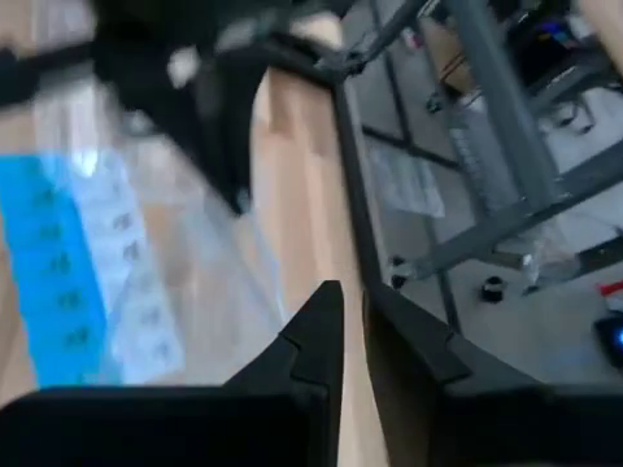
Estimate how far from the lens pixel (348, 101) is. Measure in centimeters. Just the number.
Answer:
59
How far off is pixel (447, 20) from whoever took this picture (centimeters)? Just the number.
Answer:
188
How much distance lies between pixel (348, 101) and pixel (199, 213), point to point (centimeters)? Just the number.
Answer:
30
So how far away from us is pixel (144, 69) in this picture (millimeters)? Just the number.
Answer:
162
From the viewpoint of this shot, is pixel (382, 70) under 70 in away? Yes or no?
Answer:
no
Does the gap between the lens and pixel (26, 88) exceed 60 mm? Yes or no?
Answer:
yes
